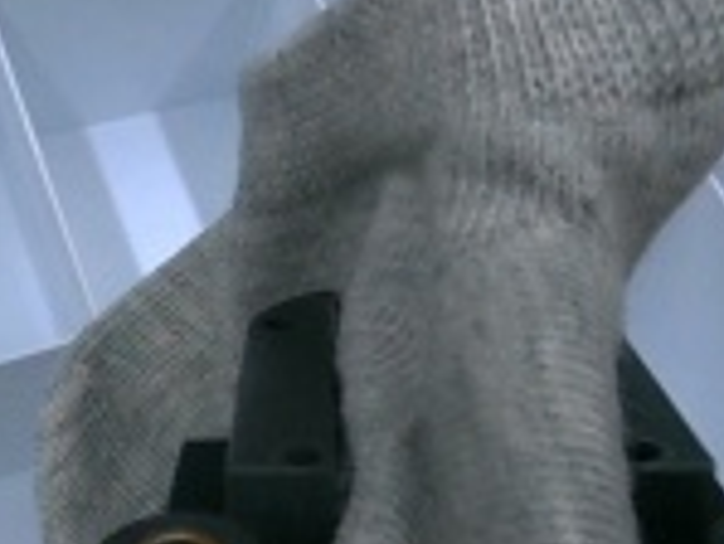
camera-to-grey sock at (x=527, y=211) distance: 7.9 centimetres
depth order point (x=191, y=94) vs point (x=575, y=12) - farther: Point (x=191, y=94)
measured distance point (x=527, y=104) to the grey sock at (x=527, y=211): 0.8 centimetres
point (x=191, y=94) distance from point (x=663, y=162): 17.1 centimetres
